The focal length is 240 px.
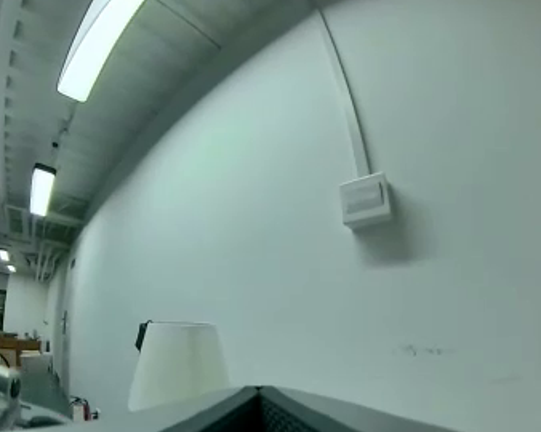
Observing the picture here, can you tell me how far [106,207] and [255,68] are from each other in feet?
5.811

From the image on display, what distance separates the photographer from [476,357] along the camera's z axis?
0.256 meters

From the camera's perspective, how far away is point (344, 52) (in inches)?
24.88

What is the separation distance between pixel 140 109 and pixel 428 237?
6.470ft

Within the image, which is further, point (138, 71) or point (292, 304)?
point (138, 71)

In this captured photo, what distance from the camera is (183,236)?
0.852 m

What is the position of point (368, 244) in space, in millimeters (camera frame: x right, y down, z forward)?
(181, 47, 427)

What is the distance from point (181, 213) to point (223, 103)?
0.486 m

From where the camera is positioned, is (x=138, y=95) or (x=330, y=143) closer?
(x=330, y=143)

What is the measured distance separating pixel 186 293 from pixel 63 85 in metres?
1.274

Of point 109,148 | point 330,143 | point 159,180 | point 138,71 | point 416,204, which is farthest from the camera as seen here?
point 109,148

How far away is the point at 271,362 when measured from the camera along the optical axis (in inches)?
18.12

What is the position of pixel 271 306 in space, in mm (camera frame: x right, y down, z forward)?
(3, 201, 513)

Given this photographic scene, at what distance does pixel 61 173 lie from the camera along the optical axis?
2148mm

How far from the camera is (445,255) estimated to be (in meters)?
0.340

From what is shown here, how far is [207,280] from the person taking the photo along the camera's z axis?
2.243 feet

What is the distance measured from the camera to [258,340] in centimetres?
50.1

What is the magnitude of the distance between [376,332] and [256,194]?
44.9 cm

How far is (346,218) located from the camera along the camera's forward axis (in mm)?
425

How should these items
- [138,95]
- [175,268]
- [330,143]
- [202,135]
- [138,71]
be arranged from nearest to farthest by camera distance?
[330,143] < [175,268] < [202,135] < [138,71] < [138,95]

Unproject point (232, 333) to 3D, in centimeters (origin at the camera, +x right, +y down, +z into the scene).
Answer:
(-9.5, 29.5, 55.5)

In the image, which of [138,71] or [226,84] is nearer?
[226,84]

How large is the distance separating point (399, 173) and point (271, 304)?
0.378 metres
